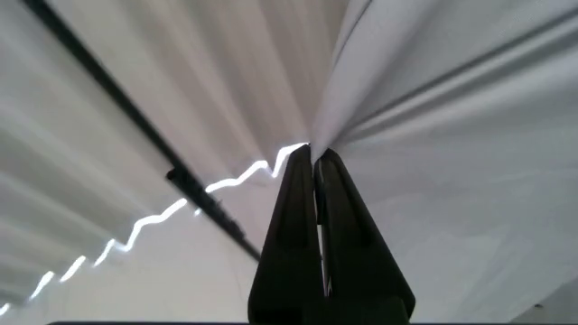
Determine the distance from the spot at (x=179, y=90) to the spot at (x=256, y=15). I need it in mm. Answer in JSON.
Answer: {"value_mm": 387}
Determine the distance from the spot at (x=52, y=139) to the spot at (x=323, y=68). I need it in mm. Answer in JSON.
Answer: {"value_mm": 1047}
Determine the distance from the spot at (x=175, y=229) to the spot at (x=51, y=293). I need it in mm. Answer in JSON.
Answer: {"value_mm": 679}
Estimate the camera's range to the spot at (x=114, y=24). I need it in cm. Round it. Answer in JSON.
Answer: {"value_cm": 86}
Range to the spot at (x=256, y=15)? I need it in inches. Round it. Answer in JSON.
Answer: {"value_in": 39}
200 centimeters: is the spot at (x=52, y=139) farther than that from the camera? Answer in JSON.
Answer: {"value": false}
